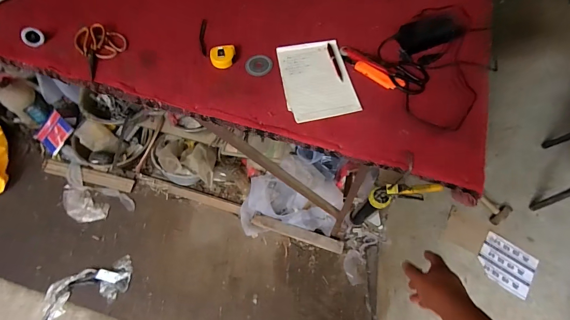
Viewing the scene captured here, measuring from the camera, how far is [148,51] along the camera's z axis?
0.98 metres

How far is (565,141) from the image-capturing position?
1674mm

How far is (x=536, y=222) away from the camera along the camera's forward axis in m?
1.59

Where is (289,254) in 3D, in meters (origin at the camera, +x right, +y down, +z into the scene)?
(0.023, 0.443, 1.523)

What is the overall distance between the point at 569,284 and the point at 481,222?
1.478 feet

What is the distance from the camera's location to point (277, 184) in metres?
1.61

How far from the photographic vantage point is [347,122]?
2.785 ft

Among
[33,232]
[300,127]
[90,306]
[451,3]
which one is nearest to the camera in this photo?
[300,127]

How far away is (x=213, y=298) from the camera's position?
143.1 centimetres

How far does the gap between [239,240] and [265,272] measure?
190 millimetres

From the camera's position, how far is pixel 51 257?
1513 mm

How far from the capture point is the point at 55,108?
5.659ft

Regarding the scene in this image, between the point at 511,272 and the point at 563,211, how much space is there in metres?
0.41

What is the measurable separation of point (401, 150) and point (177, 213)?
3.843ft

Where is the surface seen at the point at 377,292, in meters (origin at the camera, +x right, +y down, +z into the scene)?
(0.414, 0.595, 1.455)

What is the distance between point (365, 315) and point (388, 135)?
0.92 m

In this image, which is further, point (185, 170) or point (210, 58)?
point (185, 170)

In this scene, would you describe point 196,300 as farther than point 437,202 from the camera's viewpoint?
No

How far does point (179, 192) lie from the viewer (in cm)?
164.1

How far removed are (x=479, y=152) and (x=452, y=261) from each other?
2.658 feet

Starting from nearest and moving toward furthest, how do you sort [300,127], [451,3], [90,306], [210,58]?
1. [300,127]
2. [210,58]
3. [451,3]
4. [90,306]

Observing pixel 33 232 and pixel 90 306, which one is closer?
pixel 90 306

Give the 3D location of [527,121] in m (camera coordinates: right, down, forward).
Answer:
(1.442, -0.227, 1.935)
